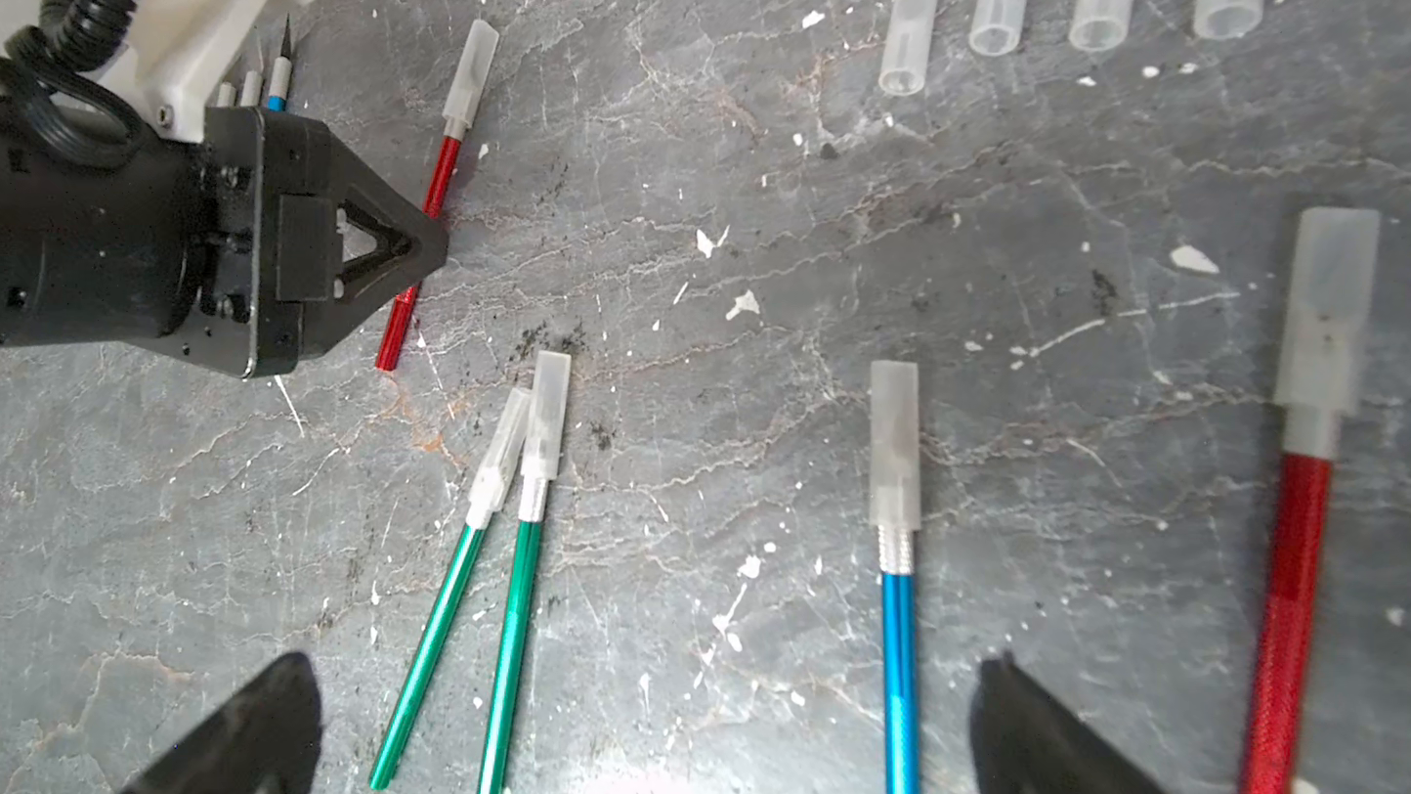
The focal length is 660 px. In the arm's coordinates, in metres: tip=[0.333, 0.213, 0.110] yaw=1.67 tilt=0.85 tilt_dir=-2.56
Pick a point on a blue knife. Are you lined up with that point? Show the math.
Blue knife: pixel (901, 639)
Where the gripper would land if lowered straight down: (823, 601)
Gap right in the image ≈ 0.021 m
Gap up in the image ≈ -0.006 m
Image right, in the arm's axes = (cos(yaw), sin(yaw)) = (cos(1.67), sin(1.67)) = (-0.099, 0.995)
Image up, in the arm's axes = (-sin(yaw), cos(yaw)) = (-0.995, -0.099)
Move = gap right · image right + gap up · image up = 0.021 · (-0.099, 0.995) + (-0.006) · (-0.995, -0.099) = (0.004, 0.021) m
Goal = tip + move = (0.333, 0.213) + (0.004, 0.021) = (0.337, 0.234) m
Distance to move = √(0.004² + 0.021²) = 0.021 m
Lined up (within 0.02 m)? 0.021 ≥ 0.02, so no
